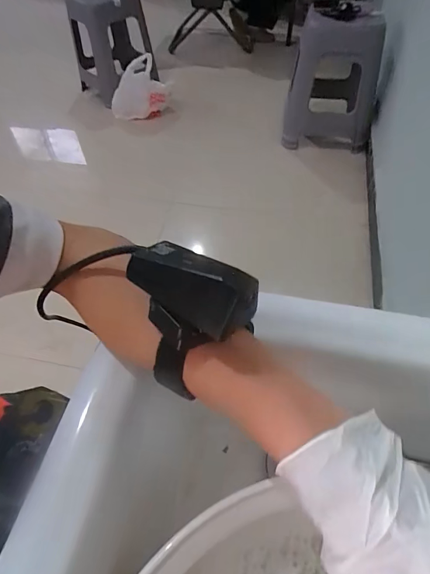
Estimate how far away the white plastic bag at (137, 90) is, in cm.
169.0
